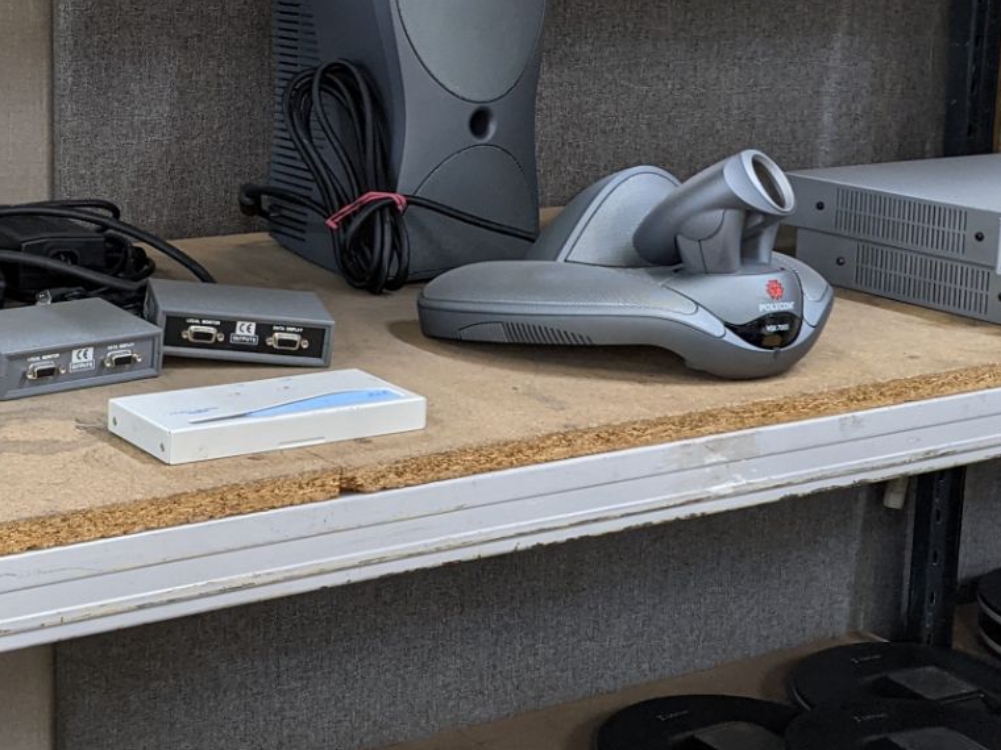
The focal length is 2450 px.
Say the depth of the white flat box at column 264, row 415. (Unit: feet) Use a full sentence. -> The camera depth at the white flat box at column 264, row 415 is 5.3 feet.
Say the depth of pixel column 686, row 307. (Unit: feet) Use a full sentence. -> The camera depth at pixel column 686, row 307 is 5.8 feet.
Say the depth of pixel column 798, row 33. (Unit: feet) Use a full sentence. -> The camera depth at pixel column 798, row 33 is 8.6 feet.
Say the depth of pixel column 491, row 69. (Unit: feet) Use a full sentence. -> The camera depth at pixel column 491, row 69 is 6.7 feet.
